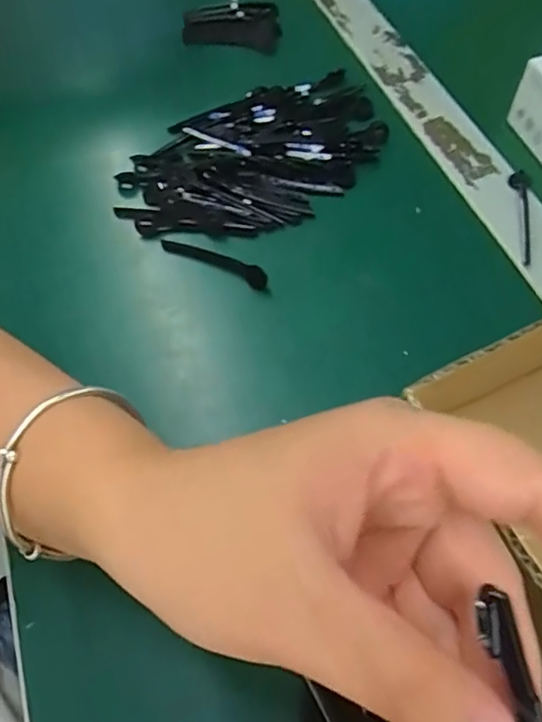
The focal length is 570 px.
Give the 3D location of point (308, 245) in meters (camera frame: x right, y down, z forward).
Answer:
(0.023, -0.070, 0.342)

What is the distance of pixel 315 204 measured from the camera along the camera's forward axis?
35.4cm

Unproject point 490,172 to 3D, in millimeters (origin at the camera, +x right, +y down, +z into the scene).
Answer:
(140, -121, 363)

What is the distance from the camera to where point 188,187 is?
35.3cm

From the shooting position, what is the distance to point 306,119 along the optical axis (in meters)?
0.377

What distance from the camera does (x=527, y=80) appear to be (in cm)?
36.1

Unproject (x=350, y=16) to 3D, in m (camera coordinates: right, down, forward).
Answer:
(0.064, -0.274, 0.453)

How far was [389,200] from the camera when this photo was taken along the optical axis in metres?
0.353

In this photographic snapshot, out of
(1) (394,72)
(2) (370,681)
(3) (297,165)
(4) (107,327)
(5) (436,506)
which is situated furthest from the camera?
(1) (394,72)

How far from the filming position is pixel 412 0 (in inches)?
27.40

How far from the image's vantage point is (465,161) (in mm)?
367

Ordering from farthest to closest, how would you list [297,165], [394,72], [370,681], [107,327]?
1. [394,72]
2. [297,165]
3. [107,327]
4. [370,681]

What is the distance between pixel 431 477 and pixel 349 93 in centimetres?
33.9

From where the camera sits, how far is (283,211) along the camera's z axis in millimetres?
348

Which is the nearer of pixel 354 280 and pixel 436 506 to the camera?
pixel 436 506

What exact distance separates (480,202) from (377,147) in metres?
0.075

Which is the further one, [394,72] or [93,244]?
[394,72]

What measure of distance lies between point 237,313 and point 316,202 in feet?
0.303

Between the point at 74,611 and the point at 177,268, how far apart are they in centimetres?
19.0

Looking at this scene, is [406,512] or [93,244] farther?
[93,244]

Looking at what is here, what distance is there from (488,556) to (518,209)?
0.264 metres

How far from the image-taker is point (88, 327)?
322mm
